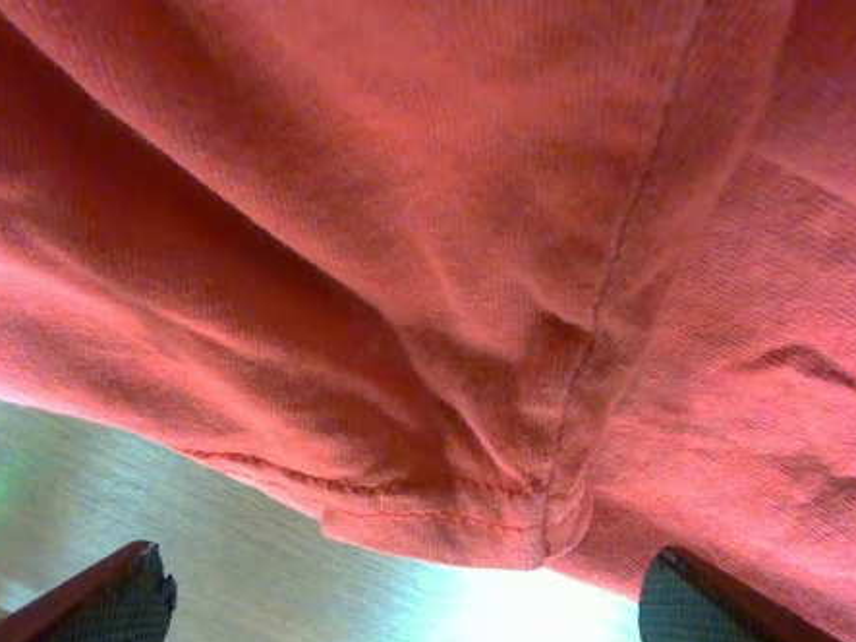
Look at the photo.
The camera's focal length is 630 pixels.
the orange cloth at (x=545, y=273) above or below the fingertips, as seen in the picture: above
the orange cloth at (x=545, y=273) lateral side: right
